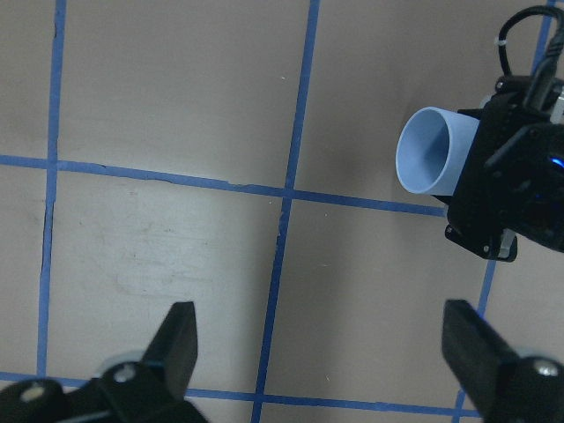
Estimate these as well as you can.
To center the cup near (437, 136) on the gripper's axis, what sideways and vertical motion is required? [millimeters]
Shift 116mm right and 60mm up.
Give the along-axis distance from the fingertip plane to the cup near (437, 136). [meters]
Something like 0.23m.
